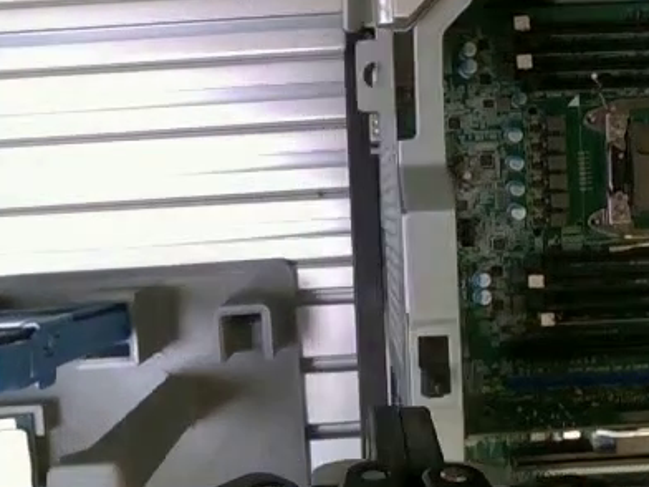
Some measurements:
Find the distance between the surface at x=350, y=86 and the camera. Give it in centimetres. Roughly 35.3 centimetres
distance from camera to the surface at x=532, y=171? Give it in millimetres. Roughly 353 millimetres
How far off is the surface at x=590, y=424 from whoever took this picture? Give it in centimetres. Roughly 29.1 centimetres
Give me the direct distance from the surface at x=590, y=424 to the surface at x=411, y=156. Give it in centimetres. Roughly 16.0 centimetres
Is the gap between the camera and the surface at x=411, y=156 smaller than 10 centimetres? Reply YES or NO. NO
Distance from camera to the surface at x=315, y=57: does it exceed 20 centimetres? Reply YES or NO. YES
